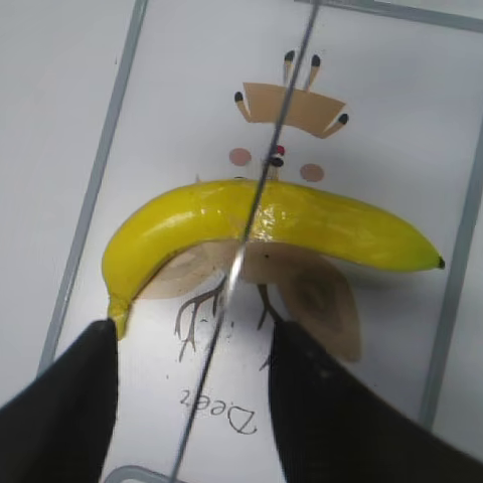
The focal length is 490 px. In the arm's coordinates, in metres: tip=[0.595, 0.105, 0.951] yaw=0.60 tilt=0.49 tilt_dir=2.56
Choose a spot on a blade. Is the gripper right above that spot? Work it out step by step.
Blade: at (233, 274)
Spot straight below the gripper: (245, 308)
Offset right in the picture ≈ -0.006 m
Offset up in the picture ≈ 0.019 m
Picture right, in the arm's axes = (cos(yaw), sin(yaw)) = (cos(0.60), sin(0.60)) = (0.825, 0.565)
Picture up, in the arm's axes = (-sin(yaw), cos(yaw)) = (-0.565, 0.825)
Move = offset right * picture right + offset up * picture up = -0.006 * (0.825, 0.565) + 0.019 * (-0.565, 0.825) = (-0.016, 0.012) m
Target = tip + move = (0.595, 0.105) + (-0.016, 0.012) = (0.579, 0.117) m
Length of the move = sqrt((-0.016)^2 + 0.012^2) = 0.02000 m
Lined up (within 0.02 m)? 0.02000 >= 0.02, so no
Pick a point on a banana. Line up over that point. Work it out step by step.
Banana: at (340, 226)
Spot straight below the gripper: (245, 308)
Offset right in the picture ≈ 0.051 m
Offset up in the picture ≈ 0.044 m
Picture right, in the arm's axes = (cos(yaw), sin(yaw)) = (cos(0.60), sin(0.60)) = (0.825, 0.565)
Picture up, in the arm's axes = (-sin(yaw), cos(yaw)) = (-0.565, 0.825)
Move = offset right * picture right + offset up * picture up = 0.051 * (0.825, 0.565) + 0.044 * (-0.565, 0.825) = (0.017, 0.065) m
Target = tip + move = (0.595, 0.105) + (0.017, 0.065) = (0.612, 0.170) m
Length of the move = sqrt(0.017^2 + 0.065^2) = 0.067 m
Lined up before moving (within 0.02 m)? 0.067 >= 0.02, so no
